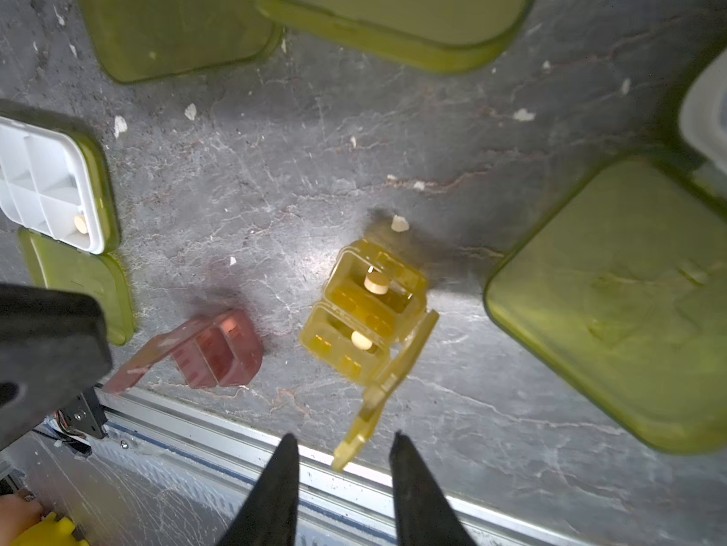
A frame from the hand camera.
the point at (181,24) further than 7.4 inches from cam
Options: No | Yes
-> No
Along the viewing direction, how far away is the brown pillbox at (217,349)?
Options: 3 inches | 7 inches
-> 7 inches
camera to the amber pillbox at (363,321) distance pls
Options: 23 inches | 11 inches | 49 inches | 5 inches
-> 5 inches
